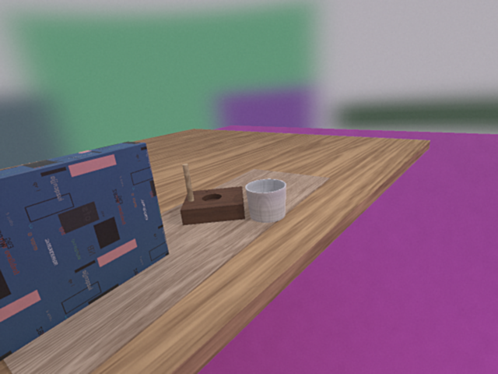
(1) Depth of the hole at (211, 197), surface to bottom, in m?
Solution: 0.010
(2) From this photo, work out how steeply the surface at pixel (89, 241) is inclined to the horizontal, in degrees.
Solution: 90
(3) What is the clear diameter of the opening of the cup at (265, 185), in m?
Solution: 0.062
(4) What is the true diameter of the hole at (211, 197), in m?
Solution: 0.034
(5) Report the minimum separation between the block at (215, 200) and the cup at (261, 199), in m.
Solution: 0.007
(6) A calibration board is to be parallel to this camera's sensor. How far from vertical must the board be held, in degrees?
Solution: 20
